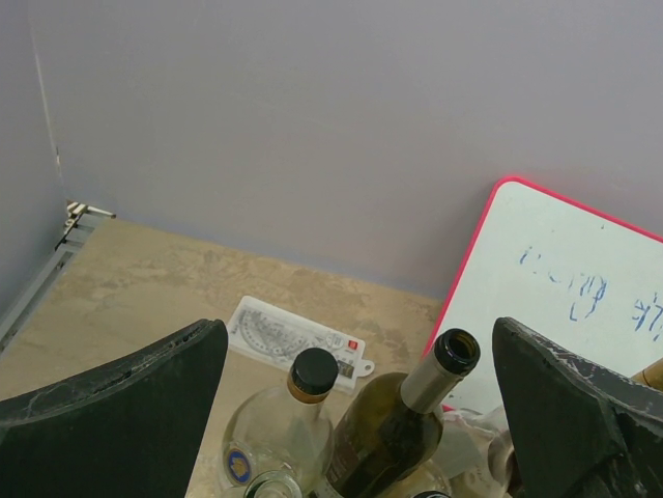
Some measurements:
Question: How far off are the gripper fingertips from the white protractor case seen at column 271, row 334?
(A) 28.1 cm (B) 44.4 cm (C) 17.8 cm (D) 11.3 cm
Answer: B

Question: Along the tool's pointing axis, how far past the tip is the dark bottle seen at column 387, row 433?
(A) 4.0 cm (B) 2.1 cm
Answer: A

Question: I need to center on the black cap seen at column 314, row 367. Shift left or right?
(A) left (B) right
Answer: A

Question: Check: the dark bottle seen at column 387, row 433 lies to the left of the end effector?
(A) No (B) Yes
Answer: A

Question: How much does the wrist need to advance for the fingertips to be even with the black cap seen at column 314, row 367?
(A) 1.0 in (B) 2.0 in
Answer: B

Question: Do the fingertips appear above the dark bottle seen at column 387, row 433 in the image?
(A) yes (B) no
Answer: A

